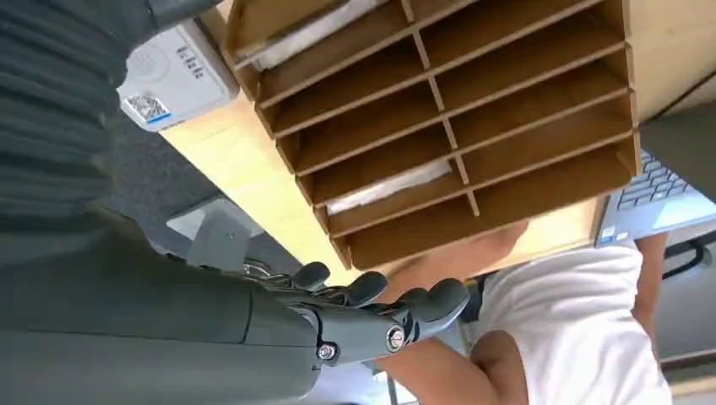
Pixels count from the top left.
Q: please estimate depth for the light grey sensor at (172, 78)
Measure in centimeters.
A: 25.1 centimeters
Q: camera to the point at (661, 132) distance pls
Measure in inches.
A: 14.5 inches
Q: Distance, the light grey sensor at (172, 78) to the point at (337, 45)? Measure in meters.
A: 0.121 meters
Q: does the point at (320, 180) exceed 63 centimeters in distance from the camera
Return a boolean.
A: false
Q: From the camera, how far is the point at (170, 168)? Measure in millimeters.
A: 1286 millimeters
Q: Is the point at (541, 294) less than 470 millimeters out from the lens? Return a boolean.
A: false
